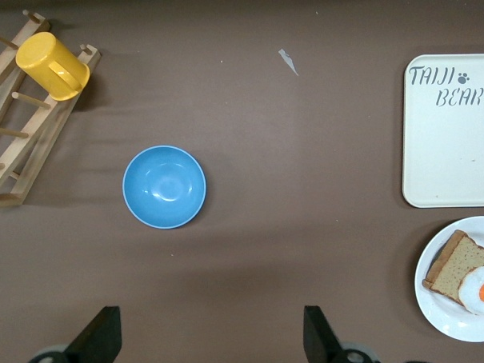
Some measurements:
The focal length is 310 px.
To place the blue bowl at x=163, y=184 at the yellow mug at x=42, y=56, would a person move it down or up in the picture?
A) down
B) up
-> B) up
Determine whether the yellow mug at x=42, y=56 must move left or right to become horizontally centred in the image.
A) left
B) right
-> B) right
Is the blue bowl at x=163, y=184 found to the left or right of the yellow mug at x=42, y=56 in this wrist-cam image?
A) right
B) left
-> A) right
